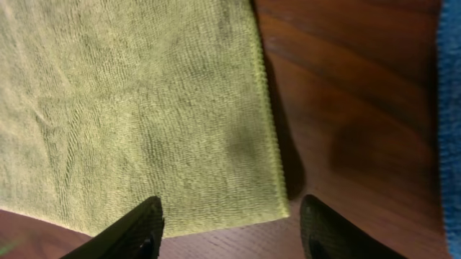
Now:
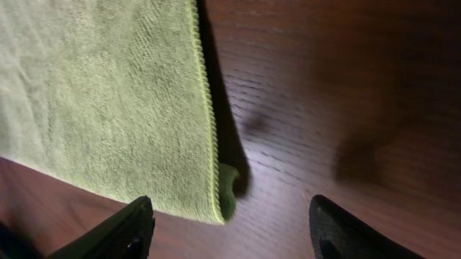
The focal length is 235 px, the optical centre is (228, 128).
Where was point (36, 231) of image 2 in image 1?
out of view
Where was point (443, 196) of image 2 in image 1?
out of view
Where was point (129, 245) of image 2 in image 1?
on the gripper
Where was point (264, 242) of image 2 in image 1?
out of view
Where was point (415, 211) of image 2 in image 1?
out of view
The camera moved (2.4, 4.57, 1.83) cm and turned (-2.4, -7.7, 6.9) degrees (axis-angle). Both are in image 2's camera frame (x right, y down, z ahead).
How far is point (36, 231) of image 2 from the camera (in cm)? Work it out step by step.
Match in image 1: out of view, so can't triangulate
Depth by eye ≈ 31.6 cm
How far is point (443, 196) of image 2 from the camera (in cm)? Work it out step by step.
Match in image 1: out of view, so can't triangulate
Depth by eye ≈ 8.8 cm
